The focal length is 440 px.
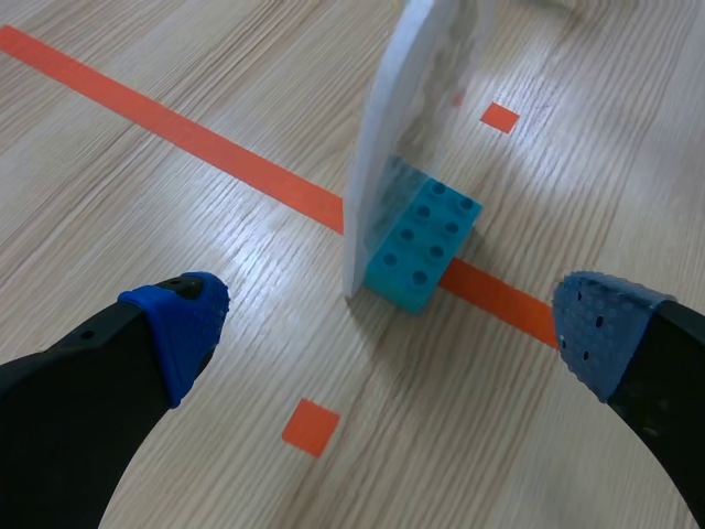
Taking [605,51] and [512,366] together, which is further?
[605,51]

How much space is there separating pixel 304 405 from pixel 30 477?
0.140 m

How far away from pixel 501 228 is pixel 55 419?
0.713 feet

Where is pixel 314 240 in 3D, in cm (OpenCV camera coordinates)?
(-2.3, -1.7, 23.2)

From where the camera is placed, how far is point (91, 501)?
0.242ft

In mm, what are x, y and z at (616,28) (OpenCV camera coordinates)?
(186, -176, 307)

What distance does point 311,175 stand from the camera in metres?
0.250

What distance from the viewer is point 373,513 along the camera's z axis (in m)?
0.179

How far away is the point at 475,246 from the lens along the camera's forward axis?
0.759ft

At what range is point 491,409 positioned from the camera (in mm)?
197

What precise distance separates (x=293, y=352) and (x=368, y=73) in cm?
19.0

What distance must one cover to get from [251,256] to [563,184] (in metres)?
0.181

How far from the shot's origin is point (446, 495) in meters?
0.182

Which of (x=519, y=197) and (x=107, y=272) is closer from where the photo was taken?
(x=107, y=272)

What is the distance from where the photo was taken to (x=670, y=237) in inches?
9.30

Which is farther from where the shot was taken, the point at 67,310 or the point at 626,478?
the point at 67,310

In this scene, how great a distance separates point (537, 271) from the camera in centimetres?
22.6

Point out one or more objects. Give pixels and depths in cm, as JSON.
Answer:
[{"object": "card", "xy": [402, 122], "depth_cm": 12.3}]
